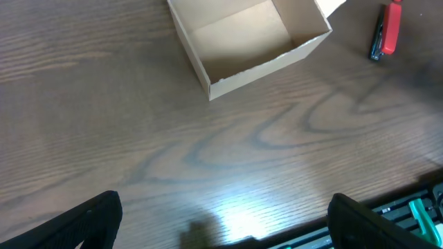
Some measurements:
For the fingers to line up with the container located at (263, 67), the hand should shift 59 mm right.
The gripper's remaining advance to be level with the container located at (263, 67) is 264 mm.
